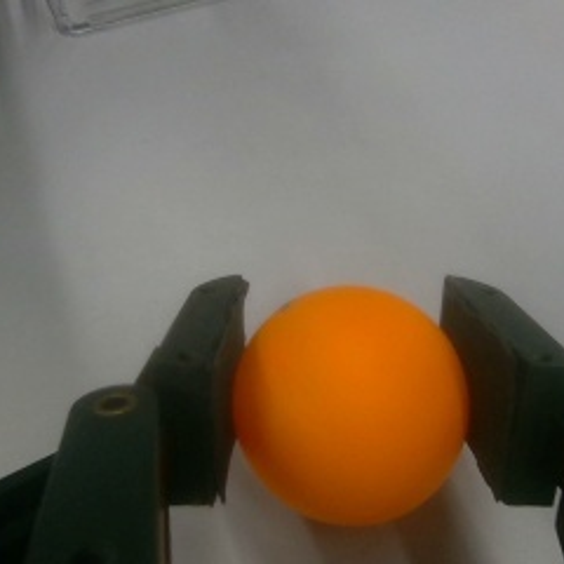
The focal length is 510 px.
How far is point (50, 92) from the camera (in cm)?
17.6
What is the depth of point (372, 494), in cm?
6.5
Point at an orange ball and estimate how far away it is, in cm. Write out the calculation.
Location: (348, 388)
Opposite edges: (267, 321), (435, 489)
Span in the image = sqrt((435 - 267)^2 + (489 - 321)^2) = 238 px
Real span ≈ 3.2 cm
Distance from the camera = focal length * real span / span in the image = 510 * 3.2 / 238 = 6.9 cm
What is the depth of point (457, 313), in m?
0.09
